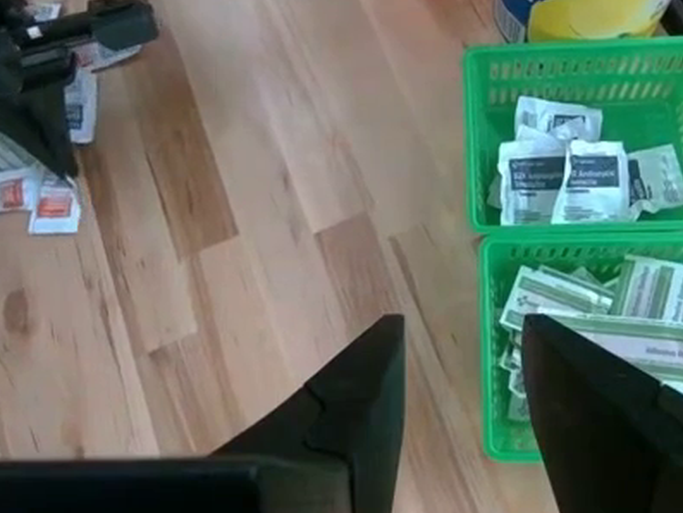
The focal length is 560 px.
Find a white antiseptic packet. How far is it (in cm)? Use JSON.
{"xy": [532, 155], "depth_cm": 33.8}
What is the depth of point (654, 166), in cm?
34.9
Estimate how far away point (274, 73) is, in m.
0.389
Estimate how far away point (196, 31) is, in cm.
40.1
